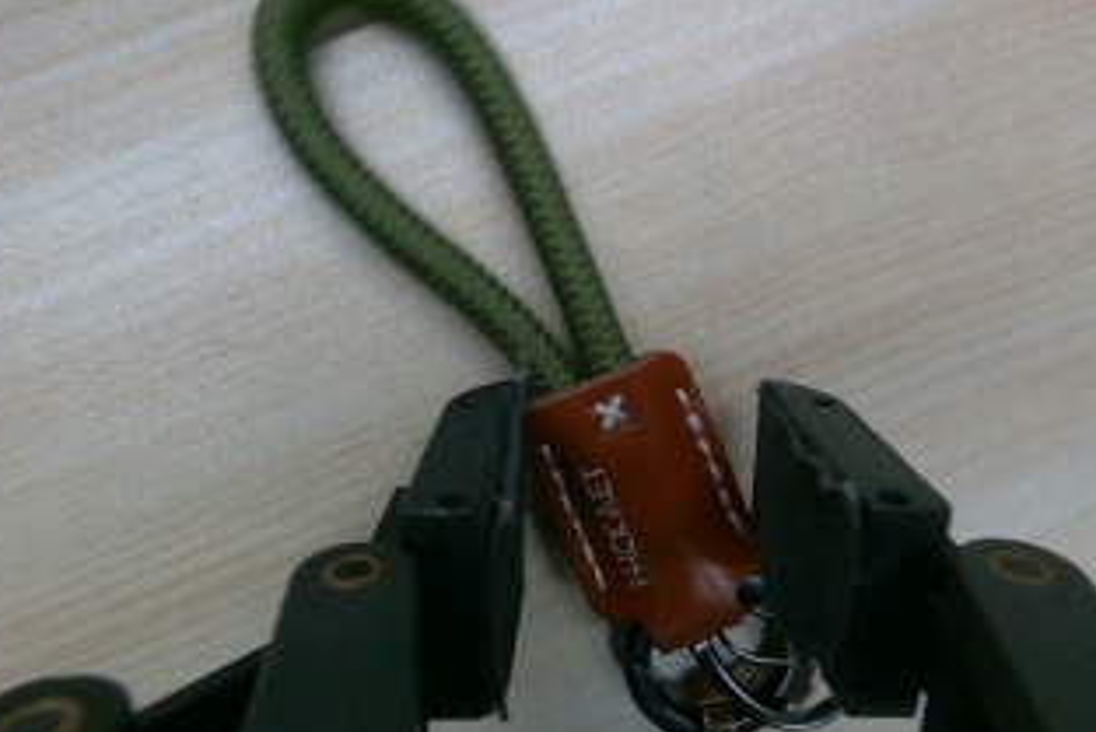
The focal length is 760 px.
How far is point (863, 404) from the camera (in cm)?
11.7
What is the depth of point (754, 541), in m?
0.095
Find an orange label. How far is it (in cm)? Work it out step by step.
Location: (635, 478)
Edges: (597, 380), (701, 640)
Span in the image = sqrt((701 - 597)^2 + (640 - 380)^2) = 280 px
Real span: about 3.5 cm
Distance = focal length * real span / span in the image = 760 * 3.5 / 280 = 9.5 cm
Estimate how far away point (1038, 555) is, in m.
0.067
